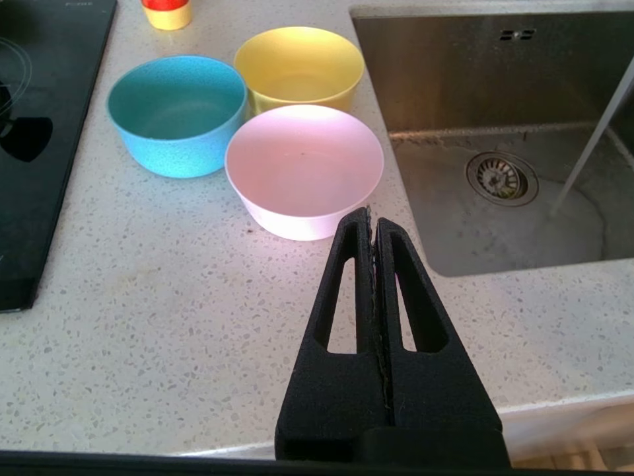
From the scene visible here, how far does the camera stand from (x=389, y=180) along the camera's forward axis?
38.7 centimetres

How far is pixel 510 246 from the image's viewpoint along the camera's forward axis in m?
0.632

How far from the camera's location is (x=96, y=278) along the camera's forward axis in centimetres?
32.1

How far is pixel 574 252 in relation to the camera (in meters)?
0.627

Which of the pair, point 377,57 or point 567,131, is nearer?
point 377,57

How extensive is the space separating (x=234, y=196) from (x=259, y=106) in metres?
0.084

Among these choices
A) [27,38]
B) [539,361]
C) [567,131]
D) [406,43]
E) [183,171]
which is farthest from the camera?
[567,131]

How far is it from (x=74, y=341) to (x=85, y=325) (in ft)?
0.041

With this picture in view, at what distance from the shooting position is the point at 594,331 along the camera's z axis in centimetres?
30.5

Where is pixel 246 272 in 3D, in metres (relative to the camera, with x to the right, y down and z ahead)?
(-0.055, 0.026, 0.326)

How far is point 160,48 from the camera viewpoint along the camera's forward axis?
48.7 centimetres

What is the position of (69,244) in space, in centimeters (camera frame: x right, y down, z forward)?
(-19.6, 0.5, 33.8)

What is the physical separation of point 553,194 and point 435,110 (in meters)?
0.239

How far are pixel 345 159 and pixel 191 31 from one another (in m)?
0.288

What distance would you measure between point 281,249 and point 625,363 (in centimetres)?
26.2

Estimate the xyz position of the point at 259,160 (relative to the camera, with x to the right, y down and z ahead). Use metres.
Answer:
(-0.049, -0.065, 0.360)

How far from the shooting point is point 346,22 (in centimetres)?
54.8

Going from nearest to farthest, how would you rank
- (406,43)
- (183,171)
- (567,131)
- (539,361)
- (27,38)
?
(539,361) → (183,171) → (27,38) → (406,43) → (567,131)

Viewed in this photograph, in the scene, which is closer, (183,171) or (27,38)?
(183,171)

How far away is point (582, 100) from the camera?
742 millimetres

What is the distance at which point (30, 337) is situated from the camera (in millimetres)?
294

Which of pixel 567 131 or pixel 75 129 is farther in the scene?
pixel 567 131

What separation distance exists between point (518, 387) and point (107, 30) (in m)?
0.547
